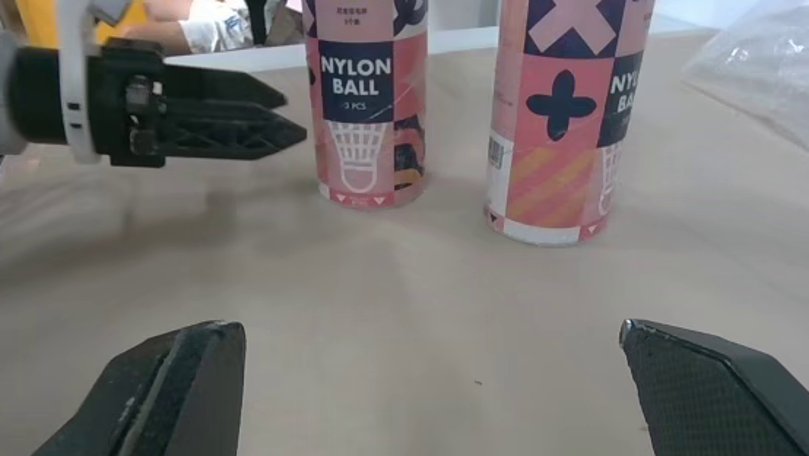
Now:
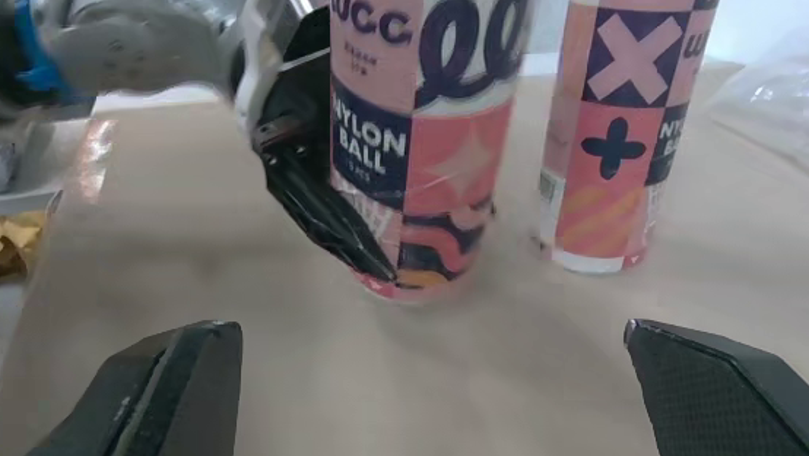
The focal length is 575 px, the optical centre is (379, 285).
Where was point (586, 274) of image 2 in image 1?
[540, 245]
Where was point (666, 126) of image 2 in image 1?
[617, 79]
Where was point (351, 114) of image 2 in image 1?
moved
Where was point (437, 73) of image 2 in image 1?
moved
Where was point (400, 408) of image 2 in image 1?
[323, 397]
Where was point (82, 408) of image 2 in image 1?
on the gripper
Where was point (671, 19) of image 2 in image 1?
out of view
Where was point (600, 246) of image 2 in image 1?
[554, 215]
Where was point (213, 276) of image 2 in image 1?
[138, 262]
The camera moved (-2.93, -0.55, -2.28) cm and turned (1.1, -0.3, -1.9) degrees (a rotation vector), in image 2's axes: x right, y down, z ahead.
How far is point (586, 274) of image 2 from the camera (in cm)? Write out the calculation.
Match in image 1: (540, 245)
Lens distortion: small
With the camera's turn undone = (540, 245) rotated by (-1.1, 0.3, 1.9) degrees = (544, 261)
Disparity in x = 544 - 586 = -42 px
Pixels from centre = 544 - 379 = 165 px
Depth = (focal length * move right - pixels from centre * move ahead) / disparity = (575 * (-2.93) - 165 * (-2.28)) / (-42) = (-1684.75 - (-376.2)) / (-42) = -1308.55 / (-42) = 31.2 cm
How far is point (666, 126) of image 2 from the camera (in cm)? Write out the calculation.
Match in image 1: (617, 79)
Lens distortion: small
With the camera's turn undone = (617, 79) rotated by (-1.1, 0.3, 1.9) degrees = (625, 99)
Disparity in x = 625 - 666 = -41 px
Pixels from centre = 625 - 379 = 246 px
Depth = (focal length * move right - pixels from centre * move ahead) / disparity = (575 * (-2.93) - 246 * (-2.28)) / (-41) = (-1684.75 - (-560.88)) / (-41) = -1123.87 / (-41) = 27.4 cm
